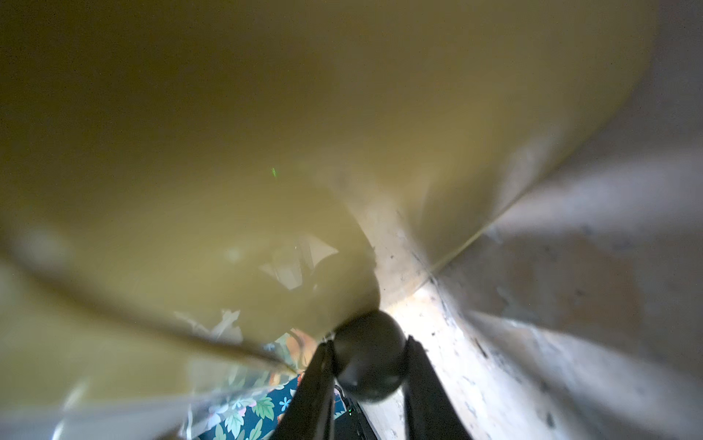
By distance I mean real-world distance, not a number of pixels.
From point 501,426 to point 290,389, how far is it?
0.849 m

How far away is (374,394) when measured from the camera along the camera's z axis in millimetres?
80

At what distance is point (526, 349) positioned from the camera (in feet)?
0.235

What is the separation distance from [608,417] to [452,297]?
46 millimetres

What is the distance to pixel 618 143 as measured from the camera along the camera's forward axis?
0.136 ft

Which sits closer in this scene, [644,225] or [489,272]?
[644,225]

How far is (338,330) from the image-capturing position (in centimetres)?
9.1

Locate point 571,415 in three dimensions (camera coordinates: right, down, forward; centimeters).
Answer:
(5.6, 5.0, 6.5)

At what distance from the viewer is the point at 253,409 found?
0.729 metres

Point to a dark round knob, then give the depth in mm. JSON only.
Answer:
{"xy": [367, 354], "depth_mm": 80}

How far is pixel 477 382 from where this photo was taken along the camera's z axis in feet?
0.321

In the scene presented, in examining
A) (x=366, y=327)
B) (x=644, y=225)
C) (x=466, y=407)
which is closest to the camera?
(x=644, y=225)

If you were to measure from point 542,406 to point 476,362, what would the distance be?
0.023 m

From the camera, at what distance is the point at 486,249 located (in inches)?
2.89

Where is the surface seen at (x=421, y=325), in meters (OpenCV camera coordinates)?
(0.030, 0.052, 0.126)

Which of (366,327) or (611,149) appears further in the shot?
(366,327)

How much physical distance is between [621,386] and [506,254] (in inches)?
1.29

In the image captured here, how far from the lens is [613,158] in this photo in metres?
0.042

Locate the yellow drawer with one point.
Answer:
(228,114)
